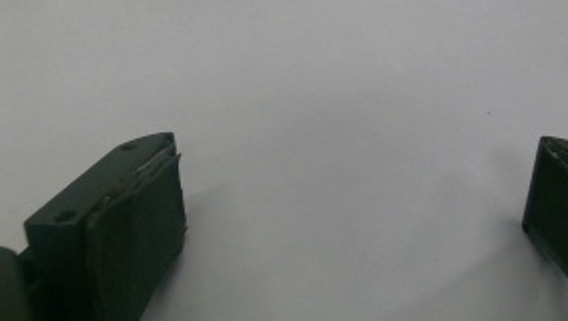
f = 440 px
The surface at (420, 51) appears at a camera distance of fourteen centimetres.
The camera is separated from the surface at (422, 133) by twelve centimetres.
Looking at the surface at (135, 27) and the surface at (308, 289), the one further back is the surface at (135, 27).
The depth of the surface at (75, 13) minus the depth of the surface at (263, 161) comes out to four centimetres.
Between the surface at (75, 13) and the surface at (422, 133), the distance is twelve centimetres.
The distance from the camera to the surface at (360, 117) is twelve centimetres.
